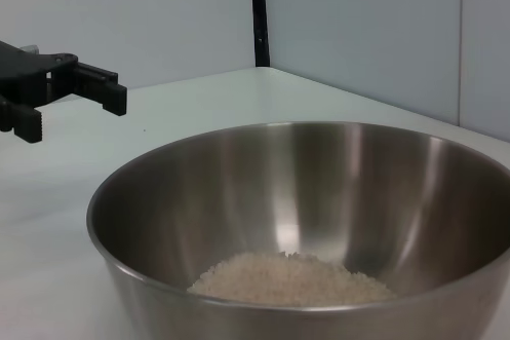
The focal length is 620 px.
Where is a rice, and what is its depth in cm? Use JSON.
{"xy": [288, 280], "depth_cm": 38.2}
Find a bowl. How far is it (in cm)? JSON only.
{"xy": [416, 211], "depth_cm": 37.0}
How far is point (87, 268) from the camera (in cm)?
44.1
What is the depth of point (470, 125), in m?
0.649
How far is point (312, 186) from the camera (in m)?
0.413
